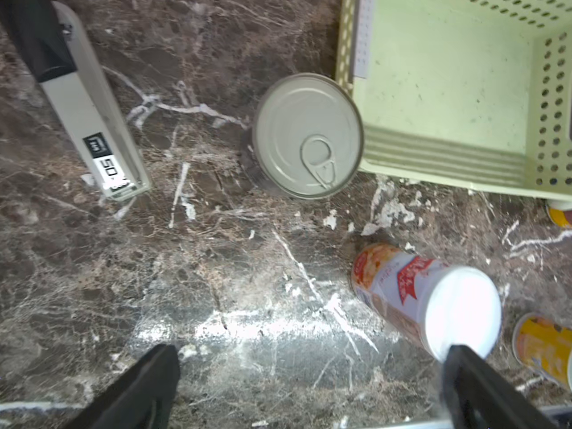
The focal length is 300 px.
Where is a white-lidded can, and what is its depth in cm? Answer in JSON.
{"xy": [438, 301], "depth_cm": 20.3}
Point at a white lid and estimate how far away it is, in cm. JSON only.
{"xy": [461, 318], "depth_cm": 20.6}
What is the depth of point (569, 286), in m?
0.409
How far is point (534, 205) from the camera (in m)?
0.390
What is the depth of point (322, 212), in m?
0.305
